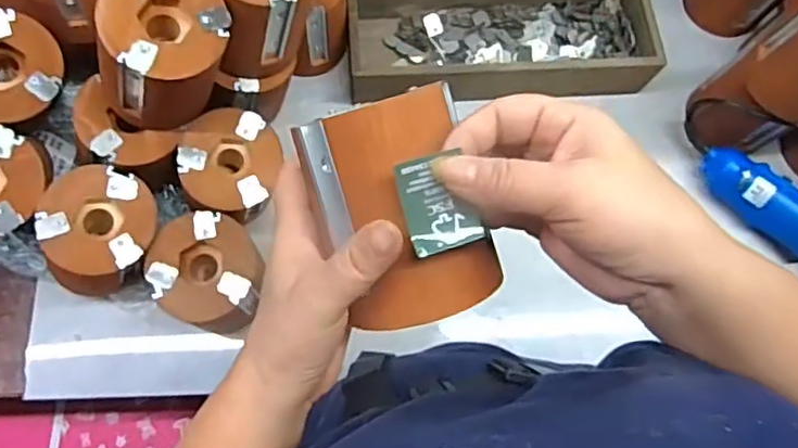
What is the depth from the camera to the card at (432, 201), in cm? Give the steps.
Opposite edges: (421, 158), (453, 251)
Physical size across the view ≈ 4.1 cm
Size in the image = sqrt((453 - 421)^2 + (251 - 158)^2) = 98 px
Focal length ≈ 650 px
Distance from the camera = focal length * physical size / size in the image = 650 * 4.1 / 98 = 27.2 cm
